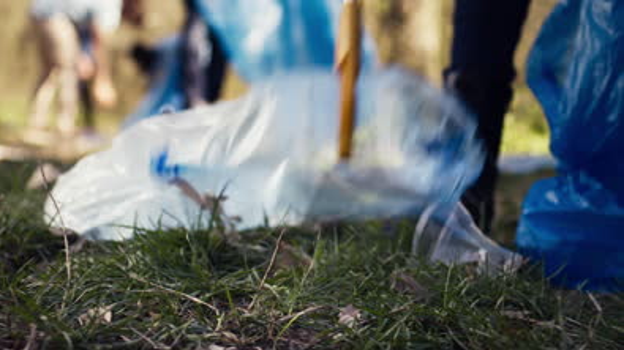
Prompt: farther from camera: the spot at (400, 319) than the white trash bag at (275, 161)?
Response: Nope.

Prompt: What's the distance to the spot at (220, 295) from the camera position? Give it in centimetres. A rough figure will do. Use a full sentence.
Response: In camera coordinates, the spot at (220, 295) has a depth of 155 cm.

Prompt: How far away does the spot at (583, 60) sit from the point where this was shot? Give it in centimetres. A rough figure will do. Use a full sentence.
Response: The spot at (583, 60) has a depth from the camera of 165 cm.

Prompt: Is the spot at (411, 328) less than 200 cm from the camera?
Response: Yep.

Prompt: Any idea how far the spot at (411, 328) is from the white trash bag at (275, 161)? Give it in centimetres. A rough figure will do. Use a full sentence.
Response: The distance separating the spot at (411, 328) and the white trash bag at (275, 161) is roughly 41 cm.

